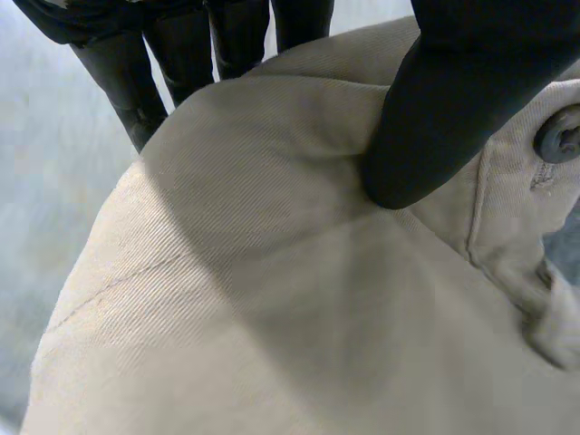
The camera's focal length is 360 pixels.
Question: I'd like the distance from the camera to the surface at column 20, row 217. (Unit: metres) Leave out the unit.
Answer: 0.461

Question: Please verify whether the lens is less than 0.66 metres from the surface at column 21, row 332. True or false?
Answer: True.

